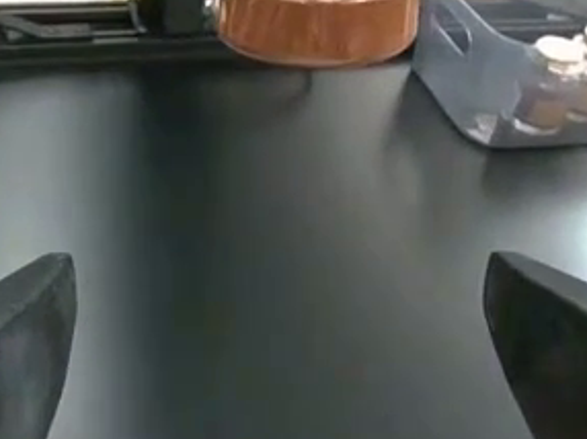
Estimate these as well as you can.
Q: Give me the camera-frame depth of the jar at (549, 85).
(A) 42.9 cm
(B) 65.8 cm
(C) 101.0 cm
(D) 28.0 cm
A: A
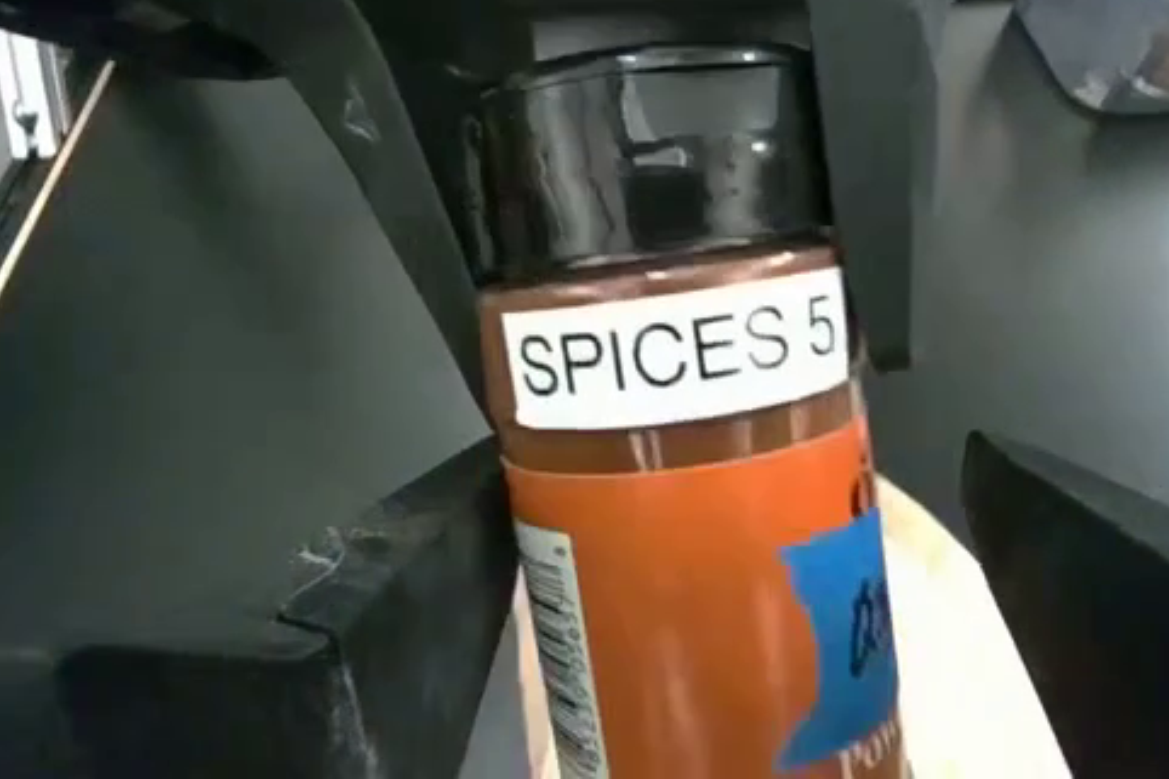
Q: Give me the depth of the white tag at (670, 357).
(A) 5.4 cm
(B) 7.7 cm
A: B
